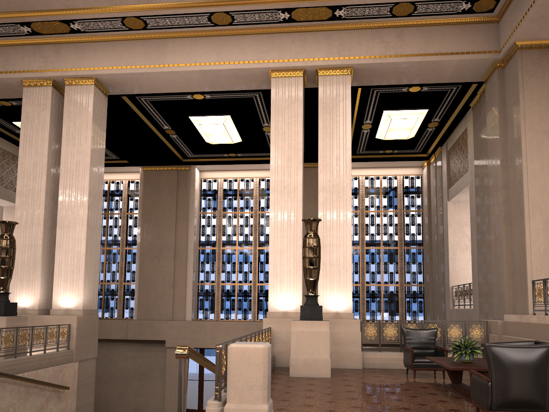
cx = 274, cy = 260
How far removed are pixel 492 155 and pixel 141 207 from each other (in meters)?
12.0

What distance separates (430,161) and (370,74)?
266 inches

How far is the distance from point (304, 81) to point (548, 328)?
23.3ft

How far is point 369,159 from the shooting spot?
1654cm

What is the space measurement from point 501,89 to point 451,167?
178 inches

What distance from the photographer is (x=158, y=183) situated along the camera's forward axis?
57.2ft

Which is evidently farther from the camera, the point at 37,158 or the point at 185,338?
the point at 185,338

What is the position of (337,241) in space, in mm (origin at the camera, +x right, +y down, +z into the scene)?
(1314, -398, 9850)

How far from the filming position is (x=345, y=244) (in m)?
9.82

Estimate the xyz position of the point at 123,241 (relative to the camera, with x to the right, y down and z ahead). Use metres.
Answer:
(-5.75, -0.73, 18.01)

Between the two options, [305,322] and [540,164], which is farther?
[540,164]

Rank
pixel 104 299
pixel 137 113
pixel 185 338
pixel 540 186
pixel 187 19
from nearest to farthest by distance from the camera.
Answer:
pixel 540 186 → pixel 187 19 → pixel 137 113 → pixel 185 338 → pixel 104 299

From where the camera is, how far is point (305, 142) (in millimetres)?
14805

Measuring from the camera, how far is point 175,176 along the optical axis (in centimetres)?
1740

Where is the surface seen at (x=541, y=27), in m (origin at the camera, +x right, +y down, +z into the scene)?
(4.90, -4.28, 8.67)

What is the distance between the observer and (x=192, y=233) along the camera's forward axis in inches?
677

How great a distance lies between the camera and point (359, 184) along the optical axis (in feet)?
56.9

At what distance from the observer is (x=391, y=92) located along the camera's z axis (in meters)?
11.7

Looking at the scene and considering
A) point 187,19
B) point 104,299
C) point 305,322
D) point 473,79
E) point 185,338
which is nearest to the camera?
point 305,322

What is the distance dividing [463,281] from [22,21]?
1309 centimetres

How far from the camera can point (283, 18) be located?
9.94 meters

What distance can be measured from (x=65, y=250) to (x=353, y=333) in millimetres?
6485

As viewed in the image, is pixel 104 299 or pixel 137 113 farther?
pixel 104 299
